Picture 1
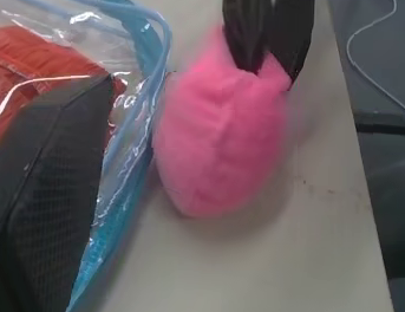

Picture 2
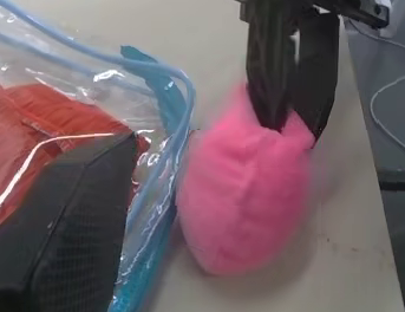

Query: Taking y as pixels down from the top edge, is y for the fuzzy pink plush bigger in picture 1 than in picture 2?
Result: No.
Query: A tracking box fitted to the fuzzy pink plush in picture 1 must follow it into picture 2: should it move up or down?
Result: Down.
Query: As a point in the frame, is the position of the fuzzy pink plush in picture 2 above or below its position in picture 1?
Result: Below.
